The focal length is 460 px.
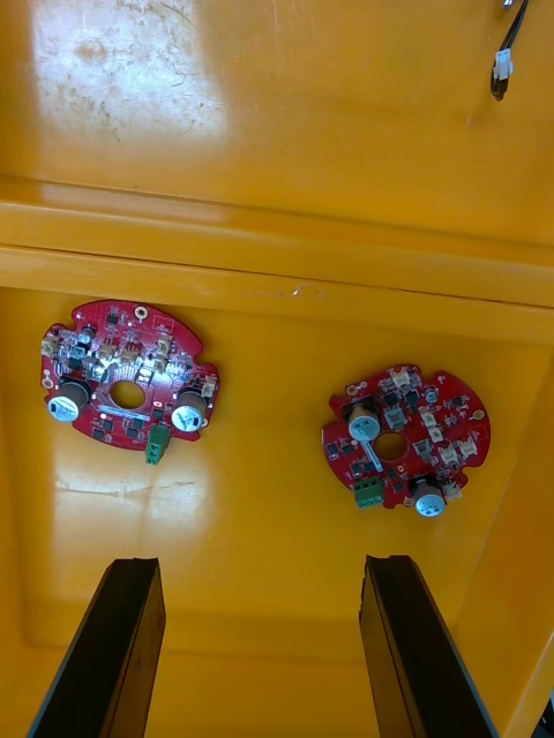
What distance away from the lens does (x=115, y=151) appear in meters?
0.21

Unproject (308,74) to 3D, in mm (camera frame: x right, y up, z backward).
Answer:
(19, 126, -199)

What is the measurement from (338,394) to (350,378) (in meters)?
0.01

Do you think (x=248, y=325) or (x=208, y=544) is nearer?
(x=248, y=325)

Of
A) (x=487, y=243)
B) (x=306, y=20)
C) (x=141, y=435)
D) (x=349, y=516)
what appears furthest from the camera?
(x=349, y=516)

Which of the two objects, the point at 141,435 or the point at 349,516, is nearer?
the point at 141,435

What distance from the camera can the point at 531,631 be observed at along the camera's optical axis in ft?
0.81

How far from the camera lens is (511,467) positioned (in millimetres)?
272

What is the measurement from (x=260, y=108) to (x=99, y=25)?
75mm

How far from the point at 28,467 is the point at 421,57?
0.30 m

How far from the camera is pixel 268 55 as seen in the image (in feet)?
0.64

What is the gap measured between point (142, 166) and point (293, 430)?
0.518 ft

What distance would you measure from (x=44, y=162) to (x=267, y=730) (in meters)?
0.36

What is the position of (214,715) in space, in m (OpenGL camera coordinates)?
(-0.034, -0.234, -0.293)

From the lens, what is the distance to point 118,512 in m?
0.28

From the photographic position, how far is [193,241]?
16.1 cm

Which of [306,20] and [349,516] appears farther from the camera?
[349,516]

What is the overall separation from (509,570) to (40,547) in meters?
0.29

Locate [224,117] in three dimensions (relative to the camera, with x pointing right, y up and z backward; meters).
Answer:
(-0.019, 0.109, -0.204)

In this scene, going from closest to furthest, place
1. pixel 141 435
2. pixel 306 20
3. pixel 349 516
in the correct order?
pixel 306 20
pixel 141 435
pixel 349 516

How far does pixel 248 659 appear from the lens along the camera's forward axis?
1.068 ft

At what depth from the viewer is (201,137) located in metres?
0.21

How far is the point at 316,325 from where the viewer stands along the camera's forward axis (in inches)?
9.32
